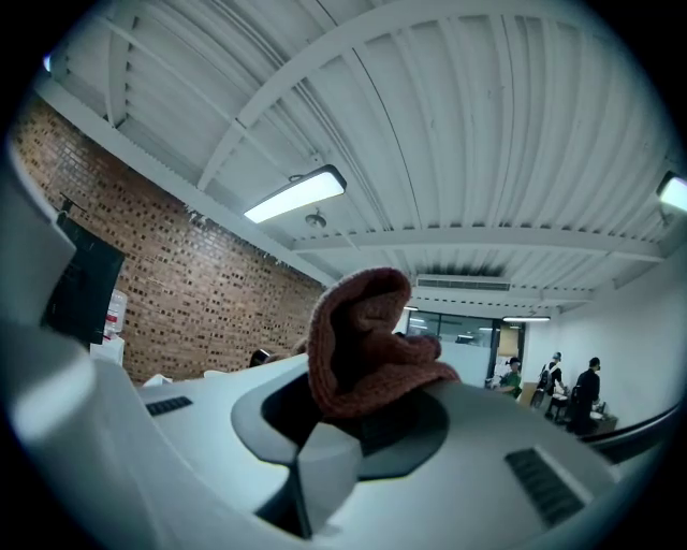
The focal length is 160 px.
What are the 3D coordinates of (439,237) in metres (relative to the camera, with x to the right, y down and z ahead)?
(0.989, -0.349, 1.465)

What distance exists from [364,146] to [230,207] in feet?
5.92

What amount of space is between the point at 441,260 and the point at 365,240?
1.16 m

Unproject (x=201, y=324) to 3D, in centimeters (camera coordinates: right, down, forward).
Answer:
(-169.1, 63.3, 154.8)

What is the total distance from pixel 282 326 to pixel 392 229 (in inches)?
88.39

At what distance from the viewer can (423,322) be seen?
430.7 cm

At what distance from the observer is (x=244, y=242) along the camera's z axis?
199.2 centimetres

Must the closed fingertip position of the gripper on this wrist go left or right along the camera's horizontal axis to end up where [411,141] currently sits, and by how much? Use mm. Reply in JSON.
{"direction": "right", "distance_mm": 447}

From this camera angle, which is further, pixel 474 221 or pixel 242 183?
pixel 242 183

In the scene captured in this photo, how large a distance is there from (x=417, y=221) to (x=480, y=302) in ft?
11.81

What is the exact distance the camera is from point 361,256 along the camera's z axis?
262.2 cm

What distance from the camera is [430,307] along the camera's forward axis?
417.9cm

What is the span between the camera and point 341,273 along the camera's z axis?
3.61 metres

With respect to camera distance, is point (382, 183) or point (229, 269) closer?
point (382, 183)

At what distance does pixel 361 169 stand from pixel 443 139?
61.9 cm

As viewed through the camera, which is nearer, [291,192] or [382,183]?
[291,192]

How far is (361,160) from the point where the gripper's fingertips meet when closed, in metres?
1.29

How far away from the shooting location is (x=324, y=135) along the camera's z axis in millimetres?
907

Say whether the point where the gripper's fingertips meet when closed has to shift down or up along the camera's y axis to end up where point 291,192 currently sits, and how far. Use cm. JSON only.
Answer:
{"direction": "up", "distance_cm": 57.1}

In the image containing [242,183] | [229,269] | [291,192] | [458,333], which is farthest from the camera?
[458,333]

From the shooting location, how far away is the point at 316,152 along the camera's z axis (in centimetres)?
105.2

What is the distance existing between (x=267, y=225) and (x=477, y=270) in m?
3.20

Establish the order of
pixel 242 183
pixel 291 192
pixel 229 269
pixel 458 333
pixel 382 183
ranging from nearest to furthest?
1. pixel 291 192
2. pixel 382 183
3. pixel 242 183
4. pixel 229 269
5. pixel 458 333

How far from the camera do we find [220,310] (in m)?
1.76

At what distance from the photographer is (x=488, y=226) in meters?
1.19

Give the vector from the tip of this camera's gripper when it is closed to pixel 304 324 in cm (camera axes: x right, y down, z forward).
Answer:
(-69.6, 94.6, 286.6)

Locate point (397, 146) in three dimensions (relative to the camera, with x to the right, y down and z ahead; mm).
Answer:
(368, -821, 867)
